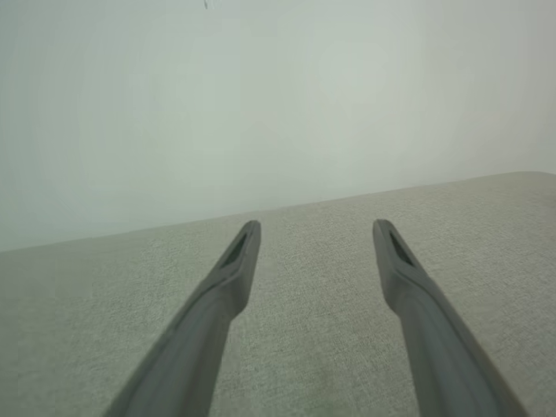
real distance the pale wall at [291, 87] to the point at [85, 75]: 10.7 inches
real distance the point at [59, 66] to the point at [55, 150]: 4.3 inches
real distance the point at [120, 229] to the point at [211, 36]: 12.5 inches
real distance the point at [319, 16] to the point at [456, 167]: 16.7 inches
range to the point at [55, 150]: 15.9 inches
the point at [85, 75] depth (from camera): 14.8 inches
